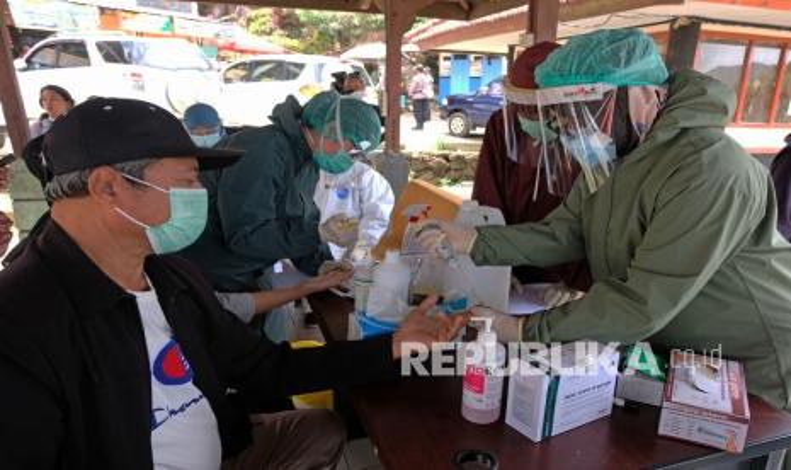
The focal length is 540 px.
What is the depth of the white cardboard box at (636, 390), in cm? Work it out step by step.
Endpoints: (616, 382), (663, 392)
Actual size ~ 10.7 cm
Apparent size = sqrt((663 - 616)**2 + (392 - 382)**2) = 48 px
Depth = focal length * actual size / apparent size = 540 * 10.7 / 48 = 120.4 cm
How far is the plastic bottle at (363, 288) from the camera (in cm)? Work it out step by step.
Endpoints: (364, 258), (358, 312)
Actual size ~ 16.0 cm
Apparent size = sqrt((364 - 358)**2 + (312 - 258)**2) = 54 px
Depth = focal length * actual size / apparent size = 540 * 16.0 / 54 = 160.0 cm
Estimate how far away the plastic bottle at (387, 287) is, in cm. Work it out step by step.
Endpoints: (397, 251), (384, 321)
Actual size ~ 19.3 cm
Apparent size = sqrt((397 - 384)**2 + (321 - 251)**2) = 71 px
Depth = focal length * actual size / apparent size = 540 * 19.3 / 71 = 146.8 cm
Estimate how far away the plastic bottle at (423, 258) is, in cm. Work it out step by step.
Endpoints: (413, 204), (427, 295)
Actual size ~ 29.2 cm
Apparent size = sqrt((427 - 413)**2 + (295 - 204)**2) = 92 px
Depth = focal length * actual size / apparent size = 540 * 29.2 / 92 = 171.4 cm
